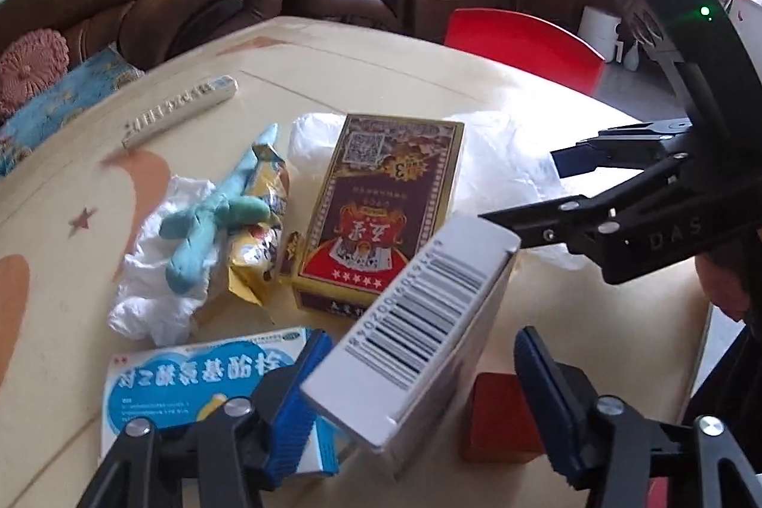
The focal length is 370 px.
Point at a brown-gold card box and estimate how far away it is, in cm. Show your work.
Location: (385, 214)
Edges: (343, 313), (413, 118)
Apparent size = sqrt((413 - 343)**2 + (313 - 118)**2) = 207 px
True size ~ 9.6 cm
Distance = focal length * true size / apparent size = 370 * 9.6 / 207 = 17.2 cm
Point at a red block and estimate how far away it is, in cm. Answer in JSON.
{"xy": [498, 422], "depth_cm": 11.2}
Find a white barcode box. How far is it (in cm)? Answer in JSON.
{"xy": [420, 321], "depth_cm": 7.5}
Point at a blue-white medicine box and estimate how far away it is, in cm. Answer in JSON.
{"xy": [206, 387], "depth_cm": 12.0}
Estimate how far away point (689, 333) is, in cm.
16.8
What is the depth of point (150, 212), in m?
0.219
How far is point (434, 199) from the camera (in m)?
0.156
